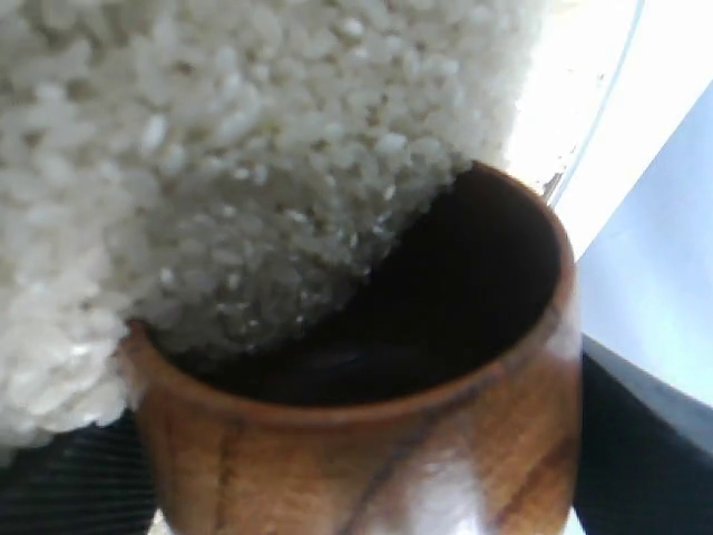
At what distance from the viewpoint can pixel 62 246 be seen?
0.216 feet

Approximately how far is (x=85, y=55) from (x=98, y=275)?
0.029m

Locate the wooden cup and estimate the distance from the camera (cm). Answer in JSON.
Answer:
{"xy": [368, 447], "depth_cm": 6.3}

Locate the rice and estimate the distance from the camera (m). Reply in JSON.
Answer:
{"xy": [224, 167], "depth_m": 0.076}

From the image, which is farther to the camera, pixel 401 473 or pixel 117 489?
pixel 117 489

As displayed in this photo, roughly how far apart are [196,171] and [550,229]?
0.186ft

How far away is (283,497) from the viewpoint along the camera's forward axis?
0.221ft

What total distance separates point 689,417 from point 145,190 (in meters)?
0.079

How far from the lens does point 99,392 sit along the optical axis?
8.1cm

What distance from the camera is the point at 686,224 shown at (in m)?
0.602

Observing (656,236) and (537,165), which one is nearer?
(537,165)

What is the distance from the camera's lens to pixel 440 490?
0.226ft

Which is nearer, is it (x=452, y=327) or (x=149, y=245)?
(x=149, y=245)

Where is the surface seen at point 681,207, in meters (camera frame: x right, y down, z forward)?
(0.354, -0.040, 0.604)

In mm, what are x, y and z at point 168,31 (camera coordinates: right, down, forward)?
(-20, -23, 60)

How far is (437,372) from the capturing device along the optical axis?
127 millimetres

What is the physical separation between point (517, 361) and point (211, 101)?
0.163 feet

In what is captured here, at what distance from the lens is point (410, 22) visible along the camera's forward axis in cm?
8.3

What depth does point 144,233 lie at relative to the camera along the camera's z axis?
0.073 m
